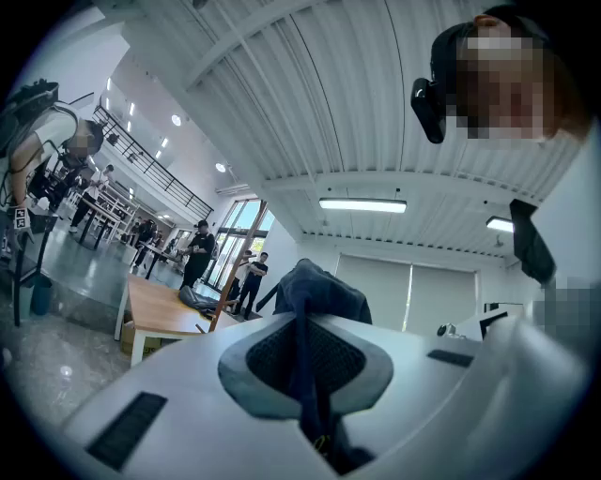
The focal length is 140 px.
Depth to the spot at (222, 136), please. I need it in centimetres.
~151.8 cm
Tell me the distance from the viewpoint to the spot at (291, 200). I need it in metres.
~2.727 m
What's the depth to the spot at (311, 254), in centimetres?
~367.2 cm
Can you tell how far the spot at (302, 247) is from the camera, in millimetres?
~3836 mm
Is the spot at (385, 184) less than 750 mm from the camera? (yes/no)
No
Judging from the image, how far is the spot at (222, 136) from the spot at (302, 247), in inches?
~119.7 in
